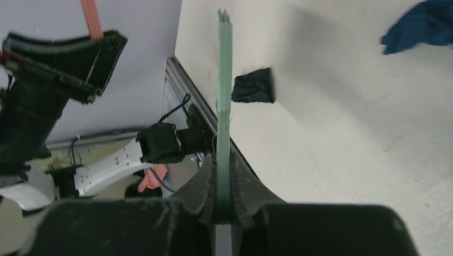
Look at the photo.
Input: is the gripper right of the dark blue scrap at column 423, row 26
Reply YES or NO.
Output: NO
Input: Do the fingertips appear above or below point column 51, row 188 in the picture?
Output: above
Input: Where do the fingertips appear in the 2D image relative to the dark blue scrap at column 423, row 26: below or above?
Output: below
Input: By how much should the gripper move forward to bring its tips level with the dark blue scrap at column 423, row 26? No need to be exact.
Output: 9 centimetres
